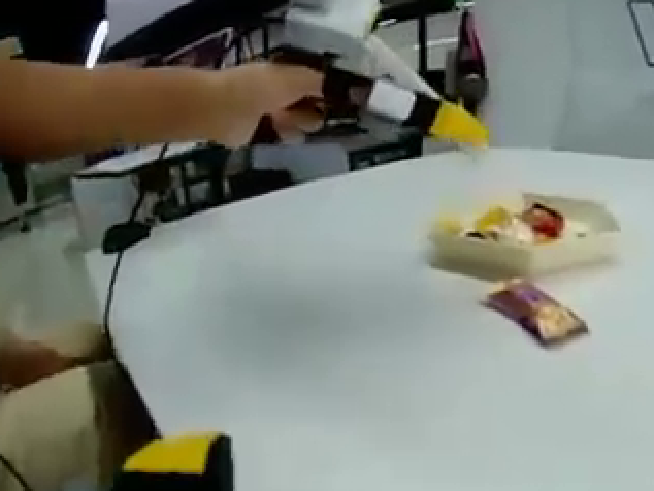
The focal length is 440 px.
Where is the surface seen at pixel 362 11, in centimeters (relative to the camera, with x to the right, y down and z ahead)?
(1.5, -17.6, 29.6)

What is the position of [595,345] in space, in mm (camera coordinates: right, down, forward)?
(170, 68, 237)

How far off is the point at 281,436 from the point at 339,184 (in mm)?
735

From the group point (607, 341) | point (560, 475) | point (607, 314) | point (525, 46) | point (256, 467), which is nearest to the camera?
point (560, 475)

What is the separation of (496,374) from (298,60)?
26.2cm

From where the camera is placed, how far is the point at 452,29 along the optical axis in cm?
310.2

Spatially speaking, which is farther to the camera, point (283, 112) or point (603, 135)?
point (603, 135)

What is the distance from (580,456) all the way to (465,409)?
0.228ft

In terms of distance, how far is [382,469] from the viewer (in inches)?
7.30

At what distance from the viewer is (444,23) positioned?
123.41 inches

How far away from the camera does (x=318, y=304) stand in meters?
0.374

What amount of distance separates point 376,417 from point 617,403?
0.438ft

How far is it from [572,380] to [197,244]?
53.0 cm

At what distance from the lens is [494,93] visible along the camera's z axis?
8.127 ft

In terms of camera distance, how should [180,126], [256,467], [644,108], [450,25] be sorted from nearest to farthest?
1. [256,467]
2. [180,126]
3. [644,108]
4. [450,25]

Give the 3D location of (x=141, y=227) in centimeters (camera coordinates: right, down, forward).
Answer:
(-33.2, -2.9, 71.4)

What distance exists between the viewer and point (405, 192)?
0.754 m

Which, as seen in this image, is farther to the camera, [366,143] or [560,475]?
[366,143]

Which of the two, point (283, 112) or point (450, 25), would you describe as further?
point (450, 25)

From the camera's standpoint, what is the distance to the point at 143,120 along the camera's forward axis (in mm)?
297

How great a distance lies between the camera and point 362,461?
0.194 metres

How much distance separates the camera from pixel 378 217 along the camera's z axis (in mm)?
620

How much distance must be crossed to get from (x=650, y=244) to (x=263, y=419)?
42.5cm
